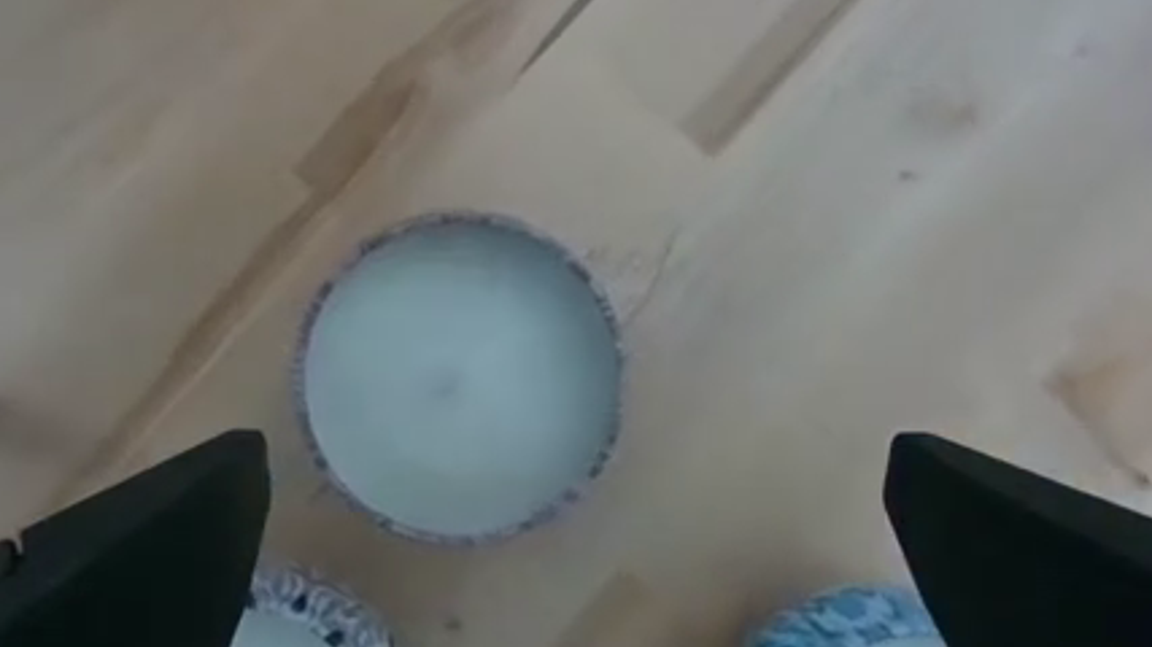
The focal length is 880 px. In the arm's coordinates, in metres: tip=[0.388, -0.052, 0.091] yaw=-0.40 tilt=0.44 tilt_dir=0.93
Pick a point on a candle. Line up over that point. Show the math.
Candle: at (462, 357)
Going straight down, the gripper lands at: (528, 440)
Gap right in the picture ≈ -0.013 m
Gap up in the picture ≈ 0.015 m
Picture right, in the arm's axes = (cos(yaw), sin(yaw)) = (cos(-0.40), sin(-0.40)) = (0.921, -0.389)
Picture up, in the arm's axes = (-sin(yaw), cos(yaw)) = (0.389, 0.921)
Move = gap right × picture right + gap up × picture up = -0.013 × (0.921, -0.389) + 0.015 × (0.389, 0.921) = (-0.006, 0.019) m
Goal = tip + move = (0.388, -0.052) + (-0.006, 0.019) = (0.382, -0.033) m
Length of the move = √((-0.006)² + 0.019²) = 0.01992 m
Lined up before the move (within 0.02 m)? 0.01992 < 0.02, so yes
